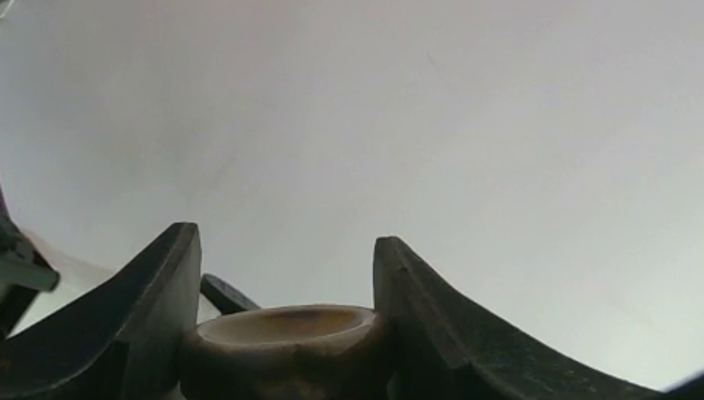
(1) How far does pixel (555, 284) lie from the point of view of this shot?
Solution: Roughly 76.4 centimeters.
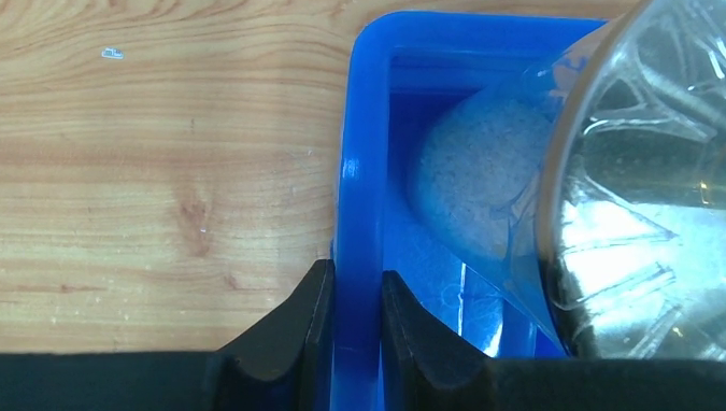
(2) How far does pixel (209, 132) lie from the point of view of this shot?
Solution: Roughly 20.4 centimeters.
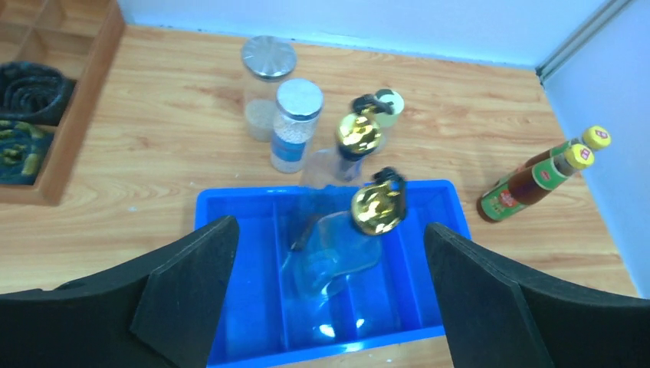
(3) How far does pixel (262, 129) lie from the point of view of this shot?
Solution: Roughly 50.4 centimeters.
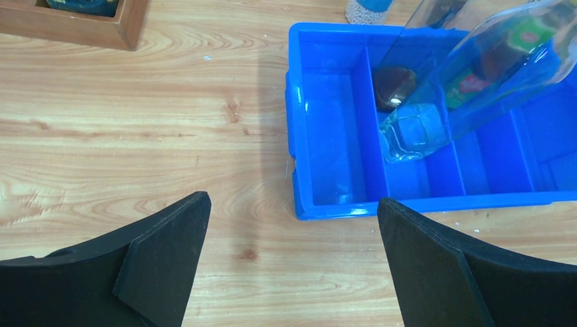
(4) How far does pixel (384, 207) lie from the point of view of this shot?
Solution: Roughly 13.8 centimeters.
